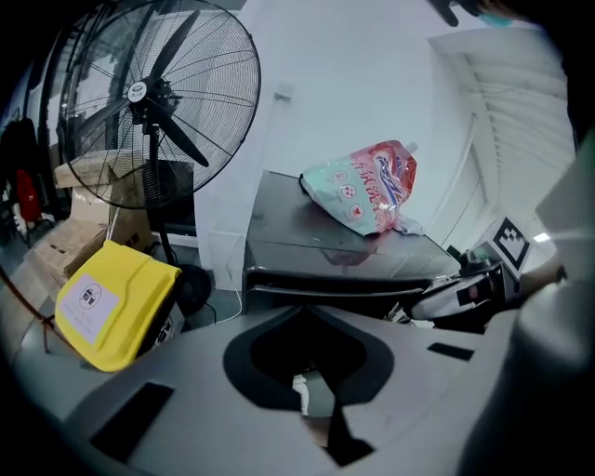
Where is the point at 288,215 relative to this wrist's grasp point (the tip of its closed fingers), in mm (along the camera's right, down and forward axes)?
(-25, -84, 88)

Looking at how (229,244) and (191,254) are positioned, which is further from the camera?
(191,254)

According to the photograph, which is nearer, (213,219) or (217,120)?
(217,120)

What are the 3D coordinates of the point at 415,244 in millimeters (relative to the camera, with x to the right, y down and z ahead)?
(263, 19, 270)

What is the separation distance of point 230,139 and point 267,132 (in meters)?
0.270

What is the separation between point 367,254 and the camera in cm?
16.7

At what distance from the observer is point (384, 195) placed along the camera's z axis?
213 mm

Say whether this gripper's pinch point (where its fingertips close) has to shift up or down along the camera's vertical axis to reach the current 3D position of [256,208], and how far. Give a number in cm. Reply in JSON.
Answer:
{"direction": "up", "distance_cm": 9.3}

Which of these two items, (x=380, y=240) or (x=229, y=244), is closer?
(x=380, y=240)

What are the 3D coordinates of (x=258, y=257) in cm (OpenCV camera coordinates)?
(-3.7, 1.9, 12.0)

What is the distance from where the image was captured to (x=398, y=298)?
14.7 cm

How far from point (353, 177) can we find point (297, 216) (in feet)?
0.358

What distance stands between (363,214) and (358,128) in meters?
0.808

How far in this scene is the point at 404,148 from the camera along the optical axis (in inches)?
9.23

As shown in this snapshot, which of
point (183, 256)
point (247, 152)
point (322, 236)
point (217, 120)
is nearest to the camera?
point (322, 236)

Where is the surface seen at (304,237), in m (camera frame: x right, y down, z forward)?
(0.004, 0.001, 0.159)

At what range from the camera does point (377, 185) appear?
207 millimetres

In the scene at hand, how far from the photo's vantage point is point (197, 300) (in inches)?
28.69

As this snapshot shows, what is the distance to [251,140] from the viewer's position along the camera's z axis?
610 millimetres

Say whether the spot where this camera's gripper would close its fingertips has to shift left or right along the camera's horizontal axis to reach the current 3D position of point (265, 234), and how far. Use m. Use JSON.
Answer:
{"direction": "left", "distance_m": 0.046}

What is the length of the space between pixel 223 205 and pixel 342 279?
2.681 feet

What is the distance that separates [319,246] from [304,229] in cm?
3.4

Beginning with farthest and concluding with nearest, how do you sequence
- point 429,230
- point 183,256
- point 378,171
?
1. point 429,230
2. point 183,256
3. point 378,171

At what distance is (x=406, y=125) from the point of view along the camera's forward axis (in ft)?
2.284

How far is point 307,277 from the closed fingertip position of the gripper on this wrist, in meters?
0.020

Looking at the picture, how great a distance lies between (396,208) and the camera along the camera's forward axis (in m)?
0.235

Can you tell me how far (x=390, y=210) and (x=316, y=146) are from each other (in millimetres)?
665
